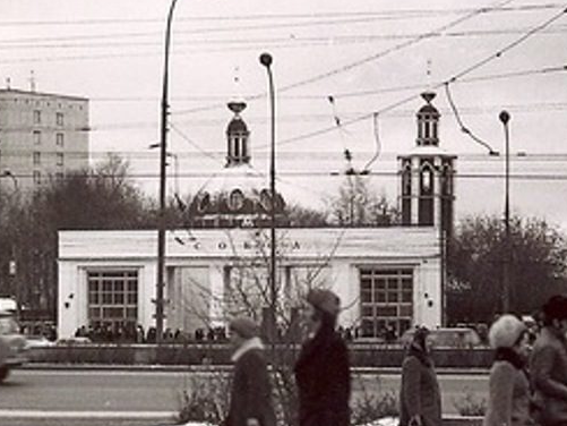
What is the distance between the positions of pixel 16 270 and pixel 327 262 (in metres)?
5.02

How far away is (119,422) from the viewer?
2239 centimetres

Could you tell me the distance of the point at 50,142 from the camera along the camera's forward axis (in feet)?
70.3

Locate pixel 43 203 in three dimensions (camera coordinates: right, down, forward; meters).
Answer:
(-3.49, -0.14, 21.62)

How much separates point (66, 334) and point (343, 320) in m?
5.66

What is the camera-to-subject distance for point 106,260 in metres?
27.2

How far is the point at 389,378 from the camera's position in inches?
870

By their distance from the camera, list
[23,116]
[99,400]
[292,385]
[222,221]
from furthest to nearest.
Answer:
1. [222,221]
2. [99,400]
3. [23,116]
4. [292,385]

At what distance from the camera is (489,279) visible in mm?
41571

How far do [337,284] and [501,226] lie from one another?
15.4 metres

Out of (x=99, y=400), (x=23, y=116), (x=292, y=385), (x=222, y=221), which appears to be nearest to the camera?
(x=292, y=385)

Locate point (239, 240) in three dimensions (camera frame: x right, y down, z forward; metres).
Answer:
(-0.83, 0.52, 27.75)

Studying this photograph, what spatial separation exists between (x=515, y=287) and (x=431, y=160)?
8.55 metres

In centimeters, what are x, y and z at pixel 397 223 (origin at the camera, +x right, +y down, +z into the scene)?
(324, 30, 4176)

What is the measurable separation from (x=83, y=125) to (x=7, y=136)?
1.11 m

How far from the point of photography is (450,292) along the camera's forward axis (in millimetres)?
37800

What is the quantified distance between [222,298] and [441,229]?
59.3 feet

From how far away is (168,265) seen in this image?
27.5m

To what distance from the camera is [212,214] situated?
134 feet

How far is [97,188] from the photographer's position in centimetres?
2464

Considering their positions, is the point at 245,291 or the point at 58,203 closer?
the point at 245,291

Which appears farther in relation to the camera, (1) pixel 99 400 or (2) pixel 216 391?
(1) pixel 99 400
